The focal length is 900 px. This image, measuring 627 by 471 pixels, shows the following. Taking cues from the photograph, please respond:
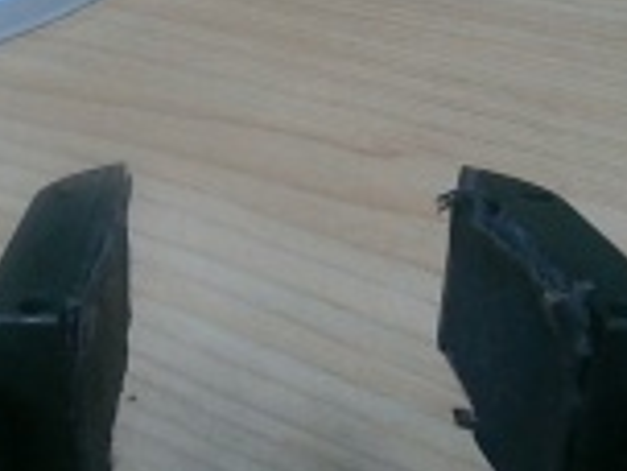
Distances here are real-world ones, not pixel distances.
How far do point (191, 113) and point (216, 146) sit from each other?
13 mm

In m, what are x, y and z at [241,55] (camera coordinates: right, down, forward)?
(-0.018, -0.045, 0.221)

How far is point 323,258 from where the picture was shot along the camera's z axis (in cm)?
18.0

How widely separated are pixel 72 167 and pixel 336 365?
75 mm

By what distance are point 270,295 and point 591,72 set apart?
0.333 feet

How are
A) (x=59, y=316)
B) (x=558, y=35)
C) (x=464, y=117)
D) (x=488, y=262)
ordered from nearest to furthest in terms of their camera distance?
(x=59, y=316) → (x=488, y=262) → (x=464, y=117) → (x=558, y=35)

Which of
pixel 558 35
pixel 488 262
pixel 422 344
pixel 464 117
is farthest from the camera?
pixel 558 35

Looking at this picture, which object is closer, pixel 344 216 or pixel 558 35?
pixel 344 216

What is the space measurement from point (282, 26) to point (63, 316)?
16.9cm

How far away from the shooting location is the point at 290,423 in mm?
156

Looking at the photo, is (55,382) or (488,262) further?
(488,262)

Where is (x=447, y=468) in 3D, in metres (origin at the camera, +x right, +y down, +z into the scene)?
(0.021, 0.038, 0.152)

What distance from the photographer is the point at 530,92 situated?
0.215 m

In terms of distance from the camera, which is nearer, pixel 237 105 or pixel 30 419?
pixel 30 419

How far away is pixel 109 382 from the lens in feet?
0.282

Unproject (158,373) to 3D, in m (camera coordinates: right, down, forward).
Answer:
(-0.028, 0.025, 0.161)

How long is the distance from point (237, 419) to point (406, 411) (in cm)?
2.9

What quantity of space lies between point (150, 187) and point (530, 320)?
0.395 ft

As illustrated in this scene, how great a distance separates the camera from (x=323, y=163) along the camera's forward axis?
0.649 feet

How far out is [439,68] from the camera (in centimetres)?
22.0

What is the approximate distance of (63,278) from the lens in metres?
0.077

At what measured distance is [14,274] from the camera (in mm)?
77

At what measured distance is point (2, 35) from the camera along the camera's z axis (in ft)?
0.726
